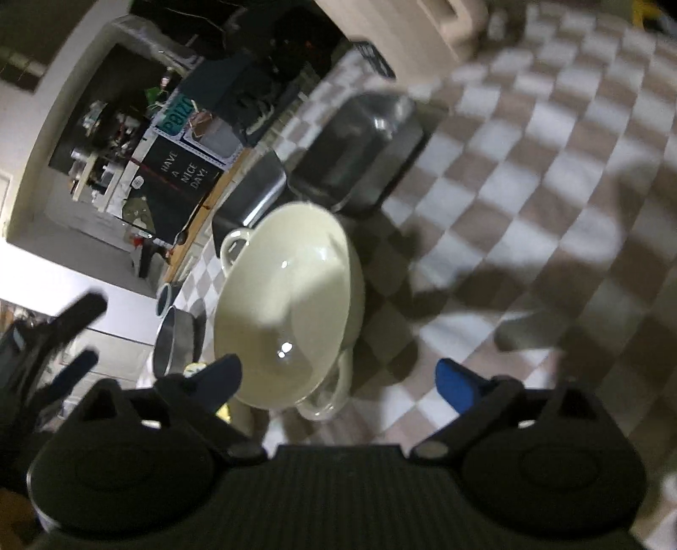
Calculate the distance from the spot at [353, 139] to the spot at [118, 222].
[A] 93.0 in
[B] 60.1 in
[C] 144.0 in
Answer:
A
What's the range from the camera to the spot at [309, 425]?
[A] 10.4 in
[B] 7.3 in
Answer:
A
For this image, determine the depth of the spot at [381, 288].
[A] 49.0 in
[B] 10.1 in
[C] 107.5 in
[D] 22.3 in
Answer:
B
